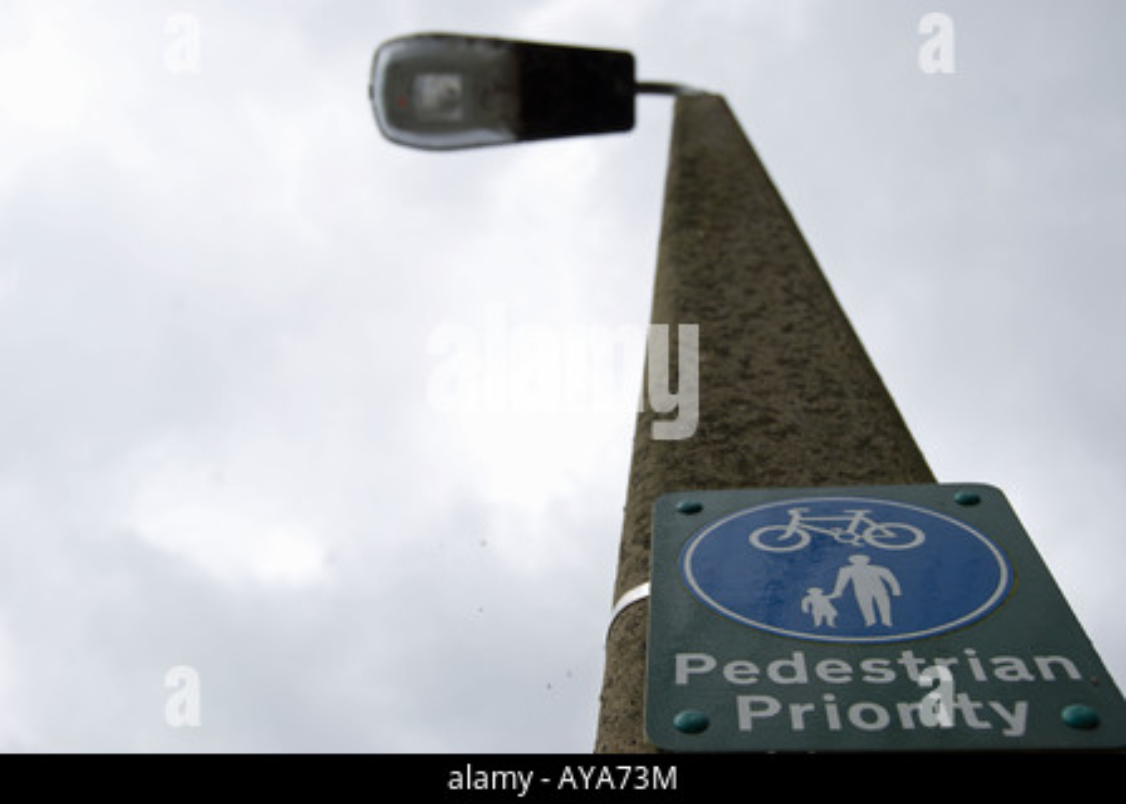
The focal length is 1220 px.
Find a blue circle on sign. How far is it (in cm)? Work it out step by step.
Pixel: (845, 571)
Edge pixels: (682, 564), (1011, 576)
Span in pixels = sqrt((1011 - 682)**2 + (576 - 564)**2) = 329 px
True span ~ 27.0 cm
Distance = focal length * true span / span in pixels = 1220 * 27.0 / 329 = 100.1 cm
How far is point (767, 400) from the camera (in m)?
1.43
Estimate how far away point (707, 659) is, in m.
0.94
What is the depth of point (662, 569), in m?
1.04
